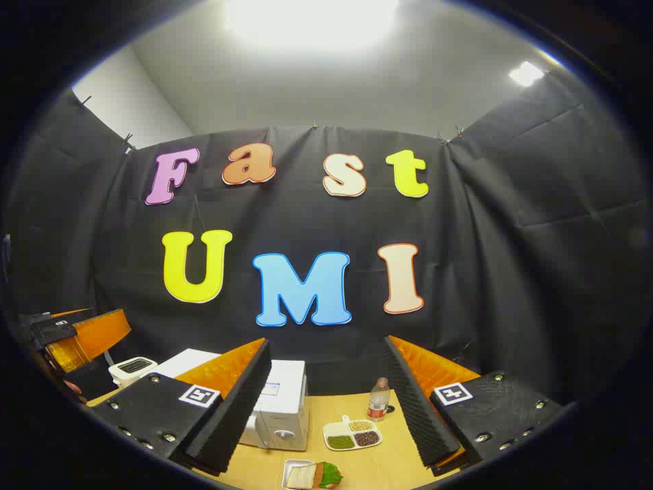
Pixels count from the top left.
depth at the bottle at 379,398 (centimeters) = 44.0
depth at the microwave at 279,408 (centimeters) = 30.8
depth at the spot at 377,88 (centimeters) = 140.3
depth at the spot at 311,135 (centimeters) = 86.4
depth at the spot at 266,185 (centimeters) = 78.8
